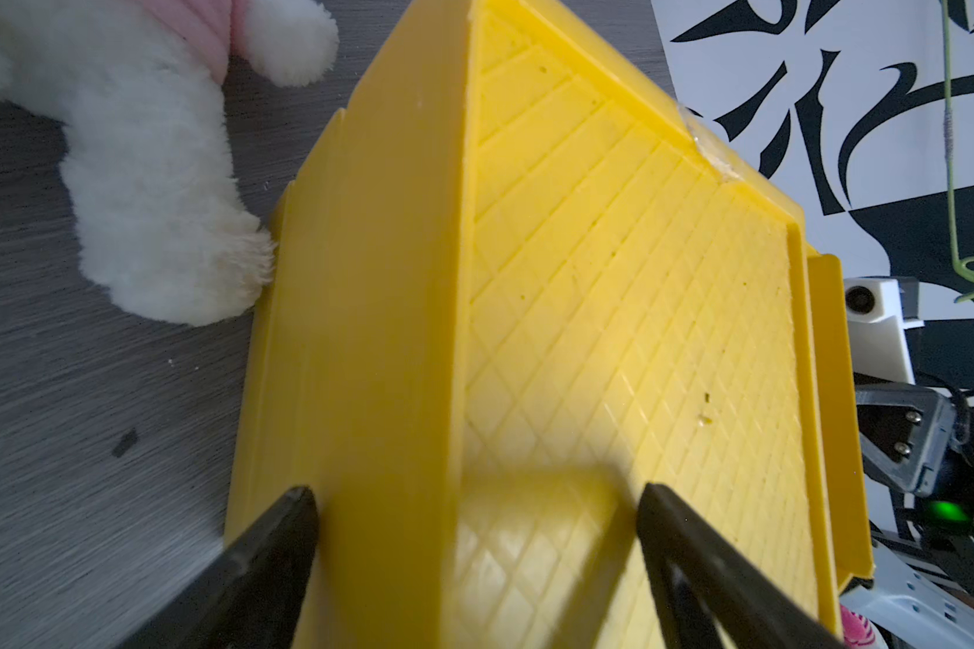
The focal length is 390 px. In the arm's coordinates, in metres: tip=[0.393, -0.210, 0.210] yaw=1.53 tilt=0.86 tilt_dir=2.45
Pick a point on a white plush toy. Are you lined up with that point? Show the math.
White plush toy: at (100, 38)
Where the gripper would land, going straight down: (470, 509)
Gap right in the picture ≈ -0.103 m
Gap up in the picture ≈ 0.156 m
Picture right, in the arm's axes = (cos(yaw), sin(yaw)) = (cos(1.53), sin(1.53)) = (0.041, 0.999)
Picture up, in the arm's axes = (-sin(yaw), cos(yaw)) = (-0.999, 0.041)
Move = gap right × picture right + gap up × picture up = -0.103 × (0.041, 0.999) + 0.156 × (-0.999, 0.041) = (-0.160, -0.097) m
Target = tip + move = (0.393, -0.210) + (-0.160, -0.097) = (0.233, -0.307) m
Distance to move = √((-0.160)² + (-0.097)²) = 0.187 m
Lined up (within 0.02 m)? 0.187 ≥ 0.02, so no
